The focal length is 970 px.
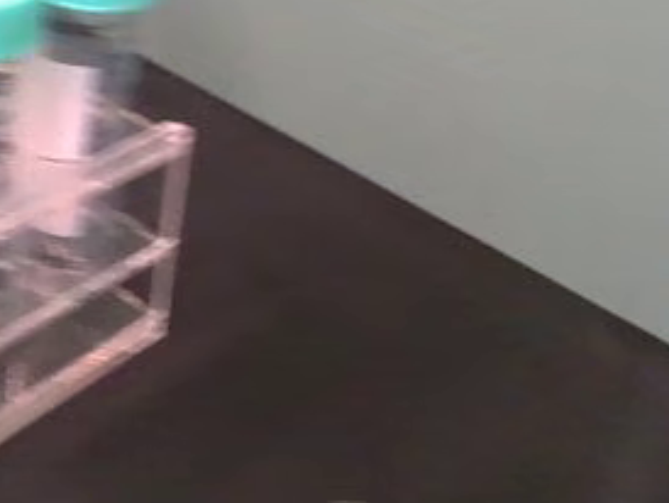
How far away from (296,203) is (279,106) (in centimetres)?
11.2

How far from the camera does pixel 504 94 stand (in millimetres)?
392

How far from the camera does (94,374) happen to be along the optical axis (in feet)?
0.88

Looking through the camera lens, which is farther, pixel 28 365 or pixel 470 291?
pixel 470 291

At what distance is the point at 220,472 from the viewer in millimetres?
257

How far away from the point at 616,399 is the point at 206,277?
0.433 ft

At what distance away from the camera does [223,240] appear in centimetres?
33.0

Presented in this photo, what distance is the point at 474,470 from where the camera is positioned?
0.28m

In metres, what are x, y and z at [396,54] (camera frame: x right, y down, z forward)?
(0.025, -0.082, 0.408)

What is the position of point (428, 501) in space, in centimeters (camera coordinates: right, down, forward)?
(2.4, 6.7, 26.5)

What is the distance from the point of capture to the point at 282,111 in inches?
17.92

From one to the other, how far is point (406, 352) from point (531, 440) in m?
0.04

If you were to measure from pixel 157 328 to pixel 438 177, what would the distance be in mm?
181

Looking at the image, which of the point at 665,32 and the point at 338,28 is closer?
the point at 665,32

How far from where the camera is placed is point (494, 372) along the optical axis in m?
0.31

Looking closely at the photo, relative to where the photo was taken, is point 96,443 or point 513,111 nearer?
point 96,443

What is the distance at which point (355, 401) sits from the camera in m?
0.29

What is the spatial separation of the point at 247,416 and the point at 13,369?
0.220 feet

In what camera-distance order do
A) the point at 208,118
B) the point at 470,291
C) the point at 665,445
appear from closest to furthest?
1. the point at 665,445
2. the point at 470,291
3. the point at 208,118

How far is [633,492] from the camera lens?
28.5cm

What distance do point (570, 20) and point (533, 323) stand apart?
0.11 meters

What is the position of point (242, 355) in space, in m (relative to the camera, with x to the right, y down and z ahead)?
(-0.028, 0.031, 0.290)

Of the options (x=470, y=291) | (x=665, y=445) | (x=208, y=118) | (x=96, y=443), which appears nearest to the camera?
(x=96, y=443)
